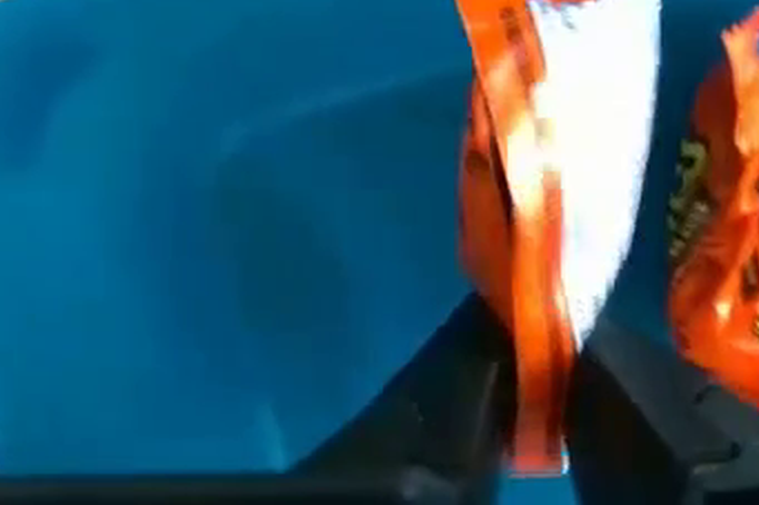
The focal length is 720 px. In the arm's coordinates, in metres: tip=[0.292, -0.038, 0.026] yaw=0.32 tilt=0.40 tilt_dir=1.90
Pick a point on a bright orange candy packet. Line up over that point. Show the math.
Bright orange candy packet: at (555, 132)
Going straight down, the gripper lands at: (522, 297)
Offset right in the image: about 0.000 m
Offset up in the image: about 0.024 m
Image right, in the arm's axes = (cos(yaw), sin(yaw)) = (cos(0.32), sin(0.32)) = (0.949, 0.315)
Image up, in the arm's axes = (-sin(yaw), cos(yaw)) = (-0.315, 0.949)
Move = offset right * image right + offset up * image up = 0.000 * (0.949, 0.315) + 0.024 * (-0.315, 0.949) = (-0.008, 0.023) m
Goal = tip + move = (0.292, -0.038) + (-0.008, 0.023) = (0.284, -0.015) m
Length of the move = sqrt((-0.008)^2 + 0.023^2) = 0.024 m
Lined up already (within 0.02 m)? 0.024 >= 0.02, so no
